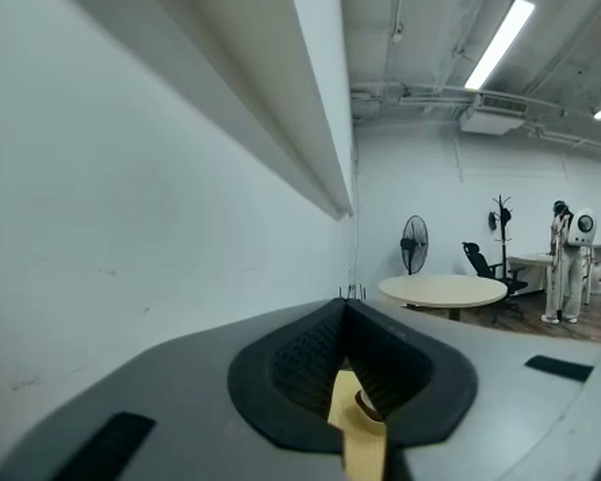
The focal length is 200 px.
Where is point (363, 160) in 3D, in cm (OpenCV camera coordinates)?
(100.8, -129.2, 302.2)

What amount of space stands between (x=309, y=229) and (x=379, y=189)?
92.65 inches

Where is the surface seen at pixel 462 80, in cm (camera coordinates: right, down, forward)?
(221.4, -218.4, 172.7)

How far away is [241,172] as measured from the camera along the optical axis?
1.403 feet

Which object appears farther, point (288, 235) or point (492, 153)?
point (492, 153)

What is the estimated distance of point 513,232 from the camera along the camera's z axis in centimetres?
227.1

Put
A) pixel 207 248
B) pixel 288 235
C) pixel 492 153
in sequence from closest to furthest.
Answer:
pixel 207 248 → pixel 288 235 → pixel 492 153

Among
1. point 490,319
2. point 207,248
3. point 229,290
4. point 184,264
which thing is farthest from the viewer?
point 490,319

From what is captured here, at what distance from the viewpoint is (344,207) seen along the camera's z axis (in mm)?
2249

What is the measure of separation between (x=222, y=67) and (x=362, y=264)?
297.2 cm

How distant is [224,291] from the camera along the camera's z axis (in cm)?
40.2

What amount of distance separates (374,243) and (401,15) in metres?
2.887

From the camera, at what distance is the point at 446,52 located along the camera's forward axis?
1322mm

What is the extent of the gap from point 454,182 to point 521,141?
1.884 m

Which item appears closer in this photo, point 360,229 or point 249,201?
point 249,201

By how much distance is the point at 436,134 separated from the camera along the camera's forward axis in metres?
2.655

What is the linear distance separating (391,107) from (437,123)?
0.905m

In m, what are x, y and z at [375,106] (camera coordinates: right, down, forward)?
(1.090, -2.010, 2.498)

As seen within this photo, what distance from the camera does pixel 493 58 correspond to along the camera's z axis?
0.927 metres

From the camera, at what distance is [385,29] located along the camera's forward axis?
1169 mm

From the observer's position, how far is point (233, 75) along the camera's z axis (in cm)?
32.8

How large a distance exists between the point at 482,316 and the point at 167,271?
340.1 cm
